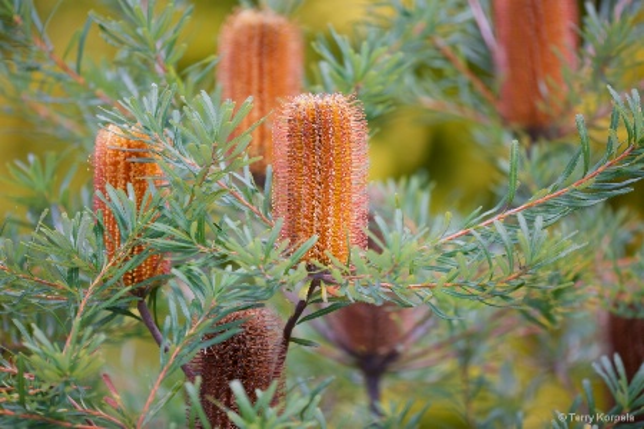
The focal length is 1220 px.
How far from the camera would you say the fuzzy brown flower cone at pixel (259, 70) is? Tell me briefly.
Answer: 95.3cm or so.
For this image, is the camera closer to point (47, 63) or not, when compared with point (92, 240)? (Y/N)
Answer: N
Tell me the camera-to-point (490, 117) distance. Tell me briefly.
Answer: About 116.6cm.
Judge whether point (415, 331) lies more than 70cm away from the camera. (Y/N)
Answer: Y
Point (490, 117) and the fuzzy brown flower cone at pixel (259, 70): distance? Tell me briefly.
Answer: The distance is about 30.0cm.
